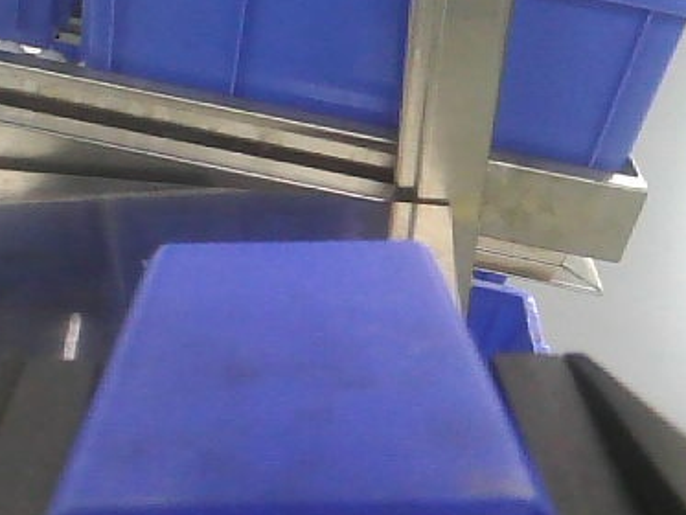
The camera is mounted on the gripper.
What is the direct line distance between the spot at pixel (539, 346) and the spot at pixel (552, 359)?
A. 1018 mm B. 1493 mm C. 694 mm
A
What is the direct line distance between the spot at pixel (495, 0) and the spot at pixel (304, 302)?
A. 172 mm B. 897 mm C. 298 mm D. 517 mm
D
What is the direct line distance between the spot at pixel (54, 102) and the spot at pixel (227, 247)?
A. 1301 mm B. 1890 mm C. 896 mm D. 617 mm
D
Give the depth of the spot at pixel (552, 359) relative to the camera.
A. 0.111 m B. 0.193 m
A
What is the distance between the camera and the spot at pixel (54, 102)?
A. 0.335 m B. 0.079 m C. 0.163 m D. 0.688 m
D
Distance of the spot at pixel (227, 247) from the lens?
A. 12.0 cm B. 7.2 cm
A
